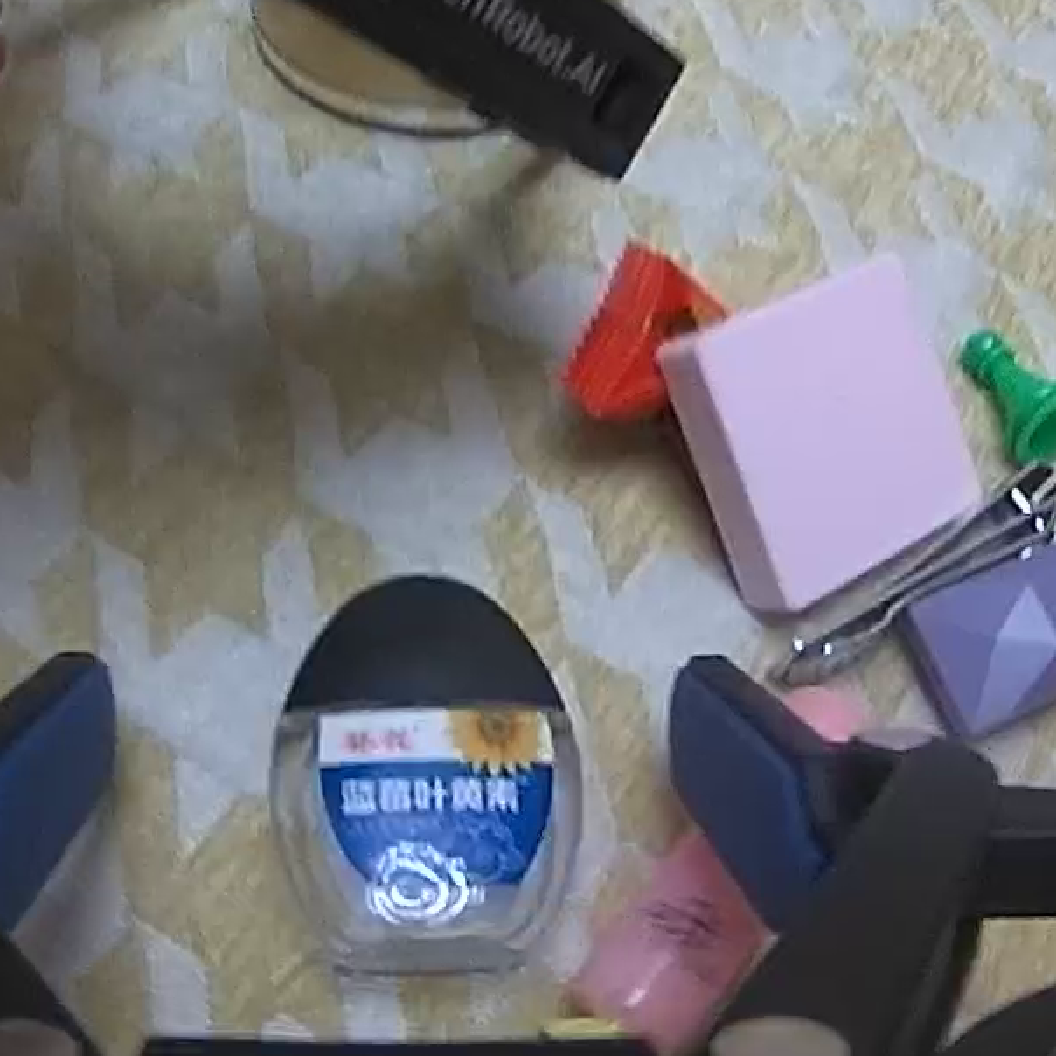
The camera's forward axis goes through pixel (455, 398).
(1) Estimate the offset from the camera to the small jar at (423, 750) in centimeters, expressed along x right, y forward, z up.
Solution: (0.2, 15.6, -4.6)
